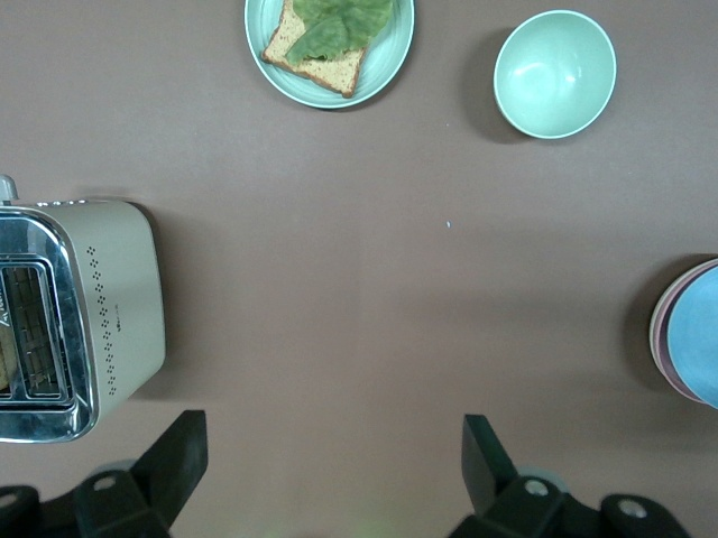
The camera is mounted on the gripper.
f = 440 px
**Question:** After a 50 centimetres push forward along its pointing axis, is the end effector still shy of the toaster? (Y/N)
**Answer:** N.

**Question:** In the wrist camera image, what side-to-side and up-down translation aligns the tool tip with the toaster? Answer in cm.
**Answer:** Just 27.3 centimetres left and 1.8 centimetres up.

